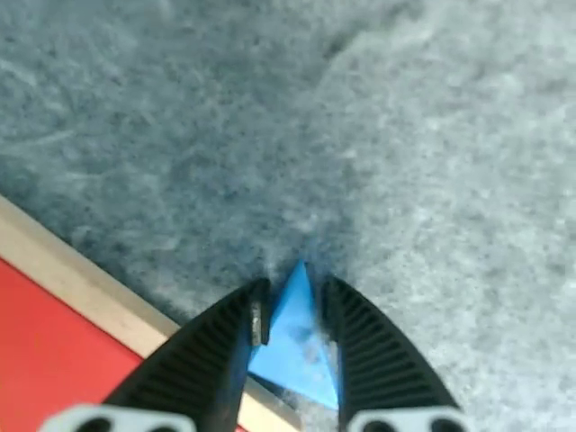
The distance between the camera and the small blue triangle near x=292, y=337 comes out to 11.3 centimeters.
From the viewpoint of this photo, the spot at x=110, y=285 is 11.1 centimeters away.
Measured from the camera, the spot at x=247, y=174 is 11.1 centimeters away.
